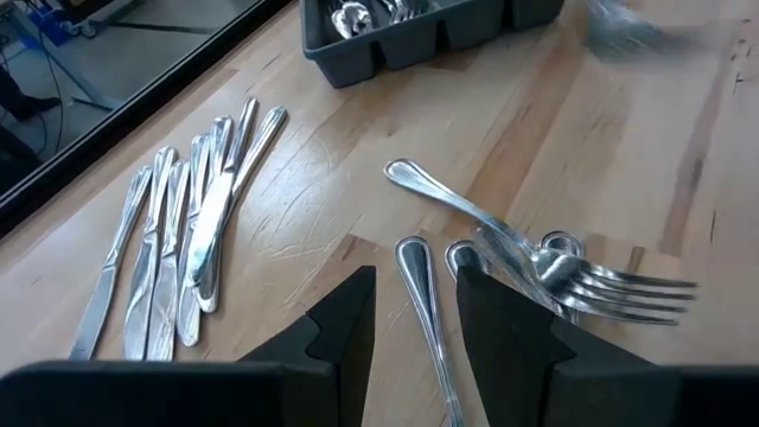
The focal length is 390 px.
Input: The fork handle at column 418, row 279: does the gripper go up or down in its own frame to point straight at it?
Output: down
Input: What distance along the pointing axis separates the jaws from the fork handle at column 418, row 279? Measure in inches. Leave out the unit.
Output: 3.7
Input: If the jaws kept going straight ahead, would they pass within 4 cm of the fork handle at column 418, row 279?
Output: No
